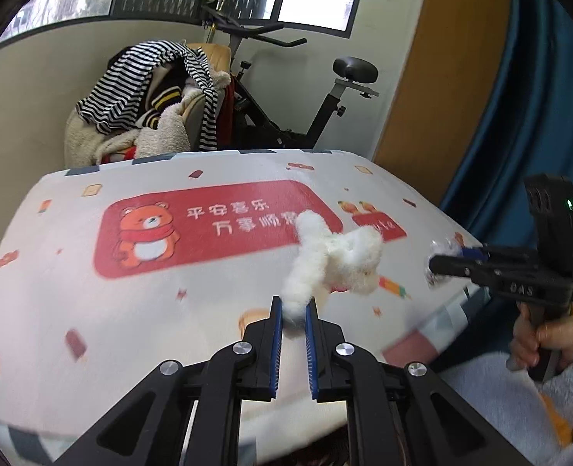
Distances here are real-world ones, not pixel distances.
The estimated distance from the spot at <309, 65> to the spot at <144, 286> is one thousand three hundred twenty-seven millimetres.
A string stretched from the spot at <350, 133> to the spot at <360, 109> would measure one hundred fifty-eight millimetres.
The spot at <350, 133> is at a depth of one thousand two hundred twenty-three millimetres.
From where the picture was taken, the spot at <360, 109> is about one thousand one hundred twenty-eight millimetres away.
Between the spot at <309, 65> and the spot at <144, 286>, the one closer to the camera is the spot at <144, 286>.
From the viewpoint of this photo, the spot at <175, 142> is five hundred eighty-three millimetres away.
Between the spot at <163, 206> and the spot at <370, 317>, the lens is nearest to the spot at <370, 317>.
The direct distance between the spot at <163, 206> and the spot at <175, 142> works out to three hundred forty millimetres.
